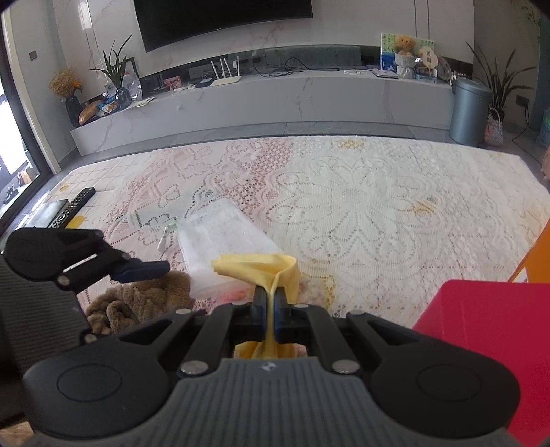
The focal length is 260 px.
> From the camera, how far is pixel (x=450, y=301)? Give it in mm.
87mm
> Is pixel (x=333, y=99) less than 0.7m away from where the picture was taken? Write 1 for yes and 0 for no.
0
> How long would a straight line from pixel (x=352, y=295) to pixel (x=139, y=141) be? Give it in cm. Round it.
221cm
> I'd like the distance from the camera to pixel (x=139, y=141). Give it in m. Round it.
1.89m
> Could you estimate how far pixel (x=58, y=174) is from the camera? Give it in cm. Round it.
197cm
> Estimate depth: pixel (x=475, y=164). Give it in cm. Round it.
36cm
